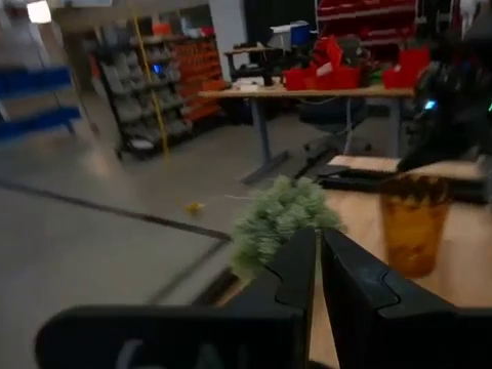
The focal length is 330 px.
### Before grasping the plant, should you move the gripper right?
Nope.

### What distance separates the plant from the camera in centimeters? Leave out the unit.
36.2

